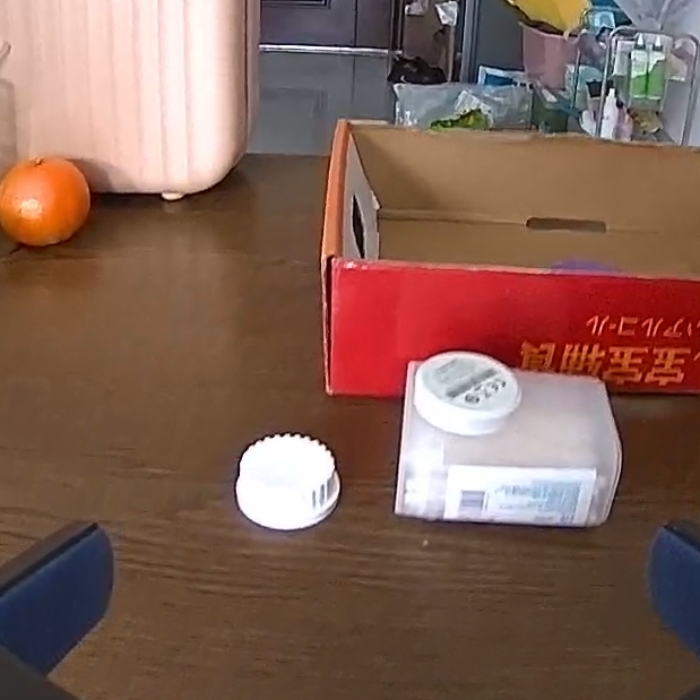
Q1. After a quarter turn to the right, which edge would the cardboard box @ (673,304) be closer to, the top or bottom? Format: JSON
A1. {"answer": "bottom"}

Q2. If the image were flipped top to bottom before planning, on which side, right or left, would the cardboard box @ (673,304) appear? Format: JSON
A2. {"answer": "right"}

